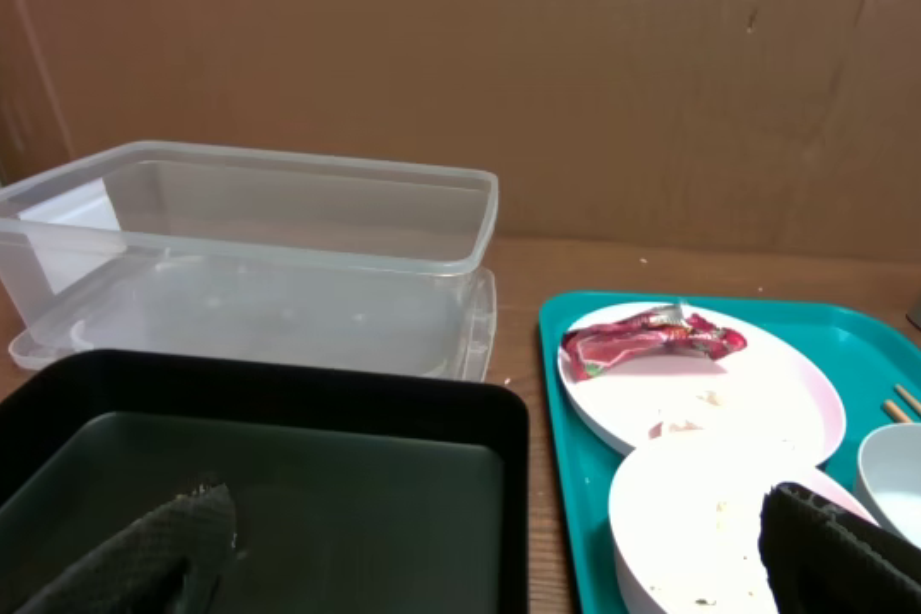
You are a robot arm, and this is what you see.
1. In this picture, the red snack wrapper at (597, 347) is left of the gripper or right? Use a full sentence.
To center on the red snack wrapper at (597, 347), the arm must translate right.
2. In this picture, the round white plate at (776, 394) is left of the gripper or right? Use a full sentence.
To center on the round white plate at (776, 394), the arm must translate right.
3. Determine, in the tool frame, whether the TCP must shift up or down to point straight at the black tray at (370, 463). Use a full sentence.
For pointing at the black tray at (370, 463), the required vertical shift in the gripper frame is down.
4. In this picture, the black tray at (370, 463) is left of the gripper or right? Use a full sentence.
To center on the black tray at (370, 463), the arm must translate left.
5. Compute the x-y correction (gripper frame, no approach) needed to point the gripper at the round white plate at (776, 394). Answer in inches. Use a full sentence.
Aligning the claw with the round white plate at (776, 394) in gripper coordinates takes 7.6 in right and 5.9 in down.
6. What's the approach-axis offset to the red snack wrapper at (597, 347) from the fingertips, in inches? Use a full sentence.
The axial distance from the jaws to the red snack wrapper at (597, 347) is 10.0 in.
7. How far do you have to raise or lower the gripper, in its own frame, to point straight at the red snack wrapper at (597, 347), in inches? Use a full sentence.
In the gripper's frame, the vertical correction needed to align with the red snack wrapper at (597, 347) is 4.6 in down.
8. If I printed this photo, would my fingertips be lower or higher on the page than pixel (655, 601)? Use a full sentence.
In the photo, the fingertips appear higher than pixel (655, 601).
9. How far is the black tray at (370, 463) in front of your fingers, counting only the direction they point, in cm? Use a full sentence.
Ignoring sideways offset, the black tray at (370, 463) is ahead of the fingertips along the approach axis by 17.3 cm.
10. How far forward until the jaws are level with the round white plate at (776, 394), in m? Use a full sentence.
Projected onto the approach axis, the distance from the fingertips to the round white plate at (776, 394) comes to 0.249 m.
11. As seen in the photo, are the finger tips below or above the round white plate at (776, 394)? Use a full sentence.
The finger tips appear below the round white plate at (776, 394) in the photo.
